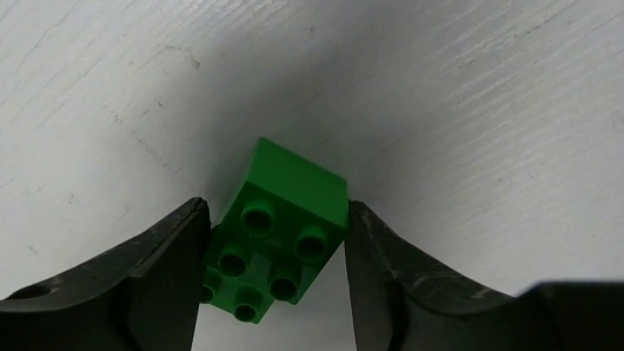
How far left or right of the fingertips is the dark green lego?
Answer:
Looks like 0.2 cm to the right.
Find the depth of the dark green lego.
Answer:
About 12.9 cm from the camera.
